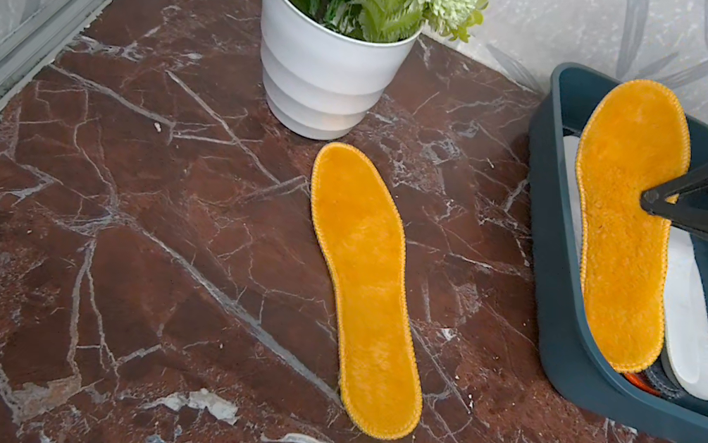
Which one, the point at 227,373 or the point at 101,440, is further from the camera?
the point at 227,373

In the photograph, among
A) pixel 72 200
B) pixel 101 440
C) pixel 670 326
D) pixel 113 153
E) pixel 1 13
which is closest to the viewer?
pixel 101 440

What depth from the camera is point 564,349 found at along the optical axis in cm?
34.2

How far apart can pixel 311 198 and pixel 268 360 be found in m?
0.13

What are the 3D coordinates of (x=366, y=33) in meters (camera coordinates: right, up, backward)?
(0.010, 0.136, -0.377)

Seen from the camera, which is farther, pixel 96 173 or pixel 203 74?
pixel 203 74

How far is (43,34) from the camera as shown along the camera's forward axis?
0.45m

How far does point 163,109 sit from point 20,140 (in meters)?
0.10

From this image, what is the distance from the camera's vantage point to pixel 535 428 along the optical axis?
0.35 m

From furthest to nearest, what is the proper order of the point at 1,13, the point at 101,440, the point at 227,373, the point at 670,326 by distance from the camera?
the point at 1,13
the point at 670,326
the point at 227,373
the point at 101,440

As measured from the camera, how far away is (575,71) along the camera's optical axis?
20.00 inches

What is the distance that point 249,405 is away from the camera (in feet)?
0.96

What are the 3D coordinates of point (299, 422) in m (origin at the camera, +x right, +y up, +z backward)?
(-0.035, -0.122, -0.299)

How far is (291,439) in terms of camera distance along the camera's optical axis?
0.956 feet

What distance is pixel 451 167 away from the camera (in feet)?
1.56

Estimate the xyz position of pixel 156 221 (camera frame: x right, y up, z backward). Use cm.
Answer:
(-14.2, -0.1, -34.0)

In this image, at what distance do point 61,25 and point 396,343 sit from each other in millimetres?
424

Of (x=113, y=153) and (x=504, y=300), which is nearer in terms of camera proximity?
(x=113, y=153)

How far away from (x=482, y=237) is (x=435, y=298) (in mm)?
87

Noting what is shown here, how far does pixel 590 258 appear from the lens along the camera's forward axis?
1.210 feet

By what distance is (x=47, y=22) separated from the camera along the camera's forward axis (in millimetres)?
465

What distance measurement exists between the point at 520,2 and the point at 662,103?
0.24 meters

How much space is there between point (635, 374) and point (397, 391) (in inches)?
8.33
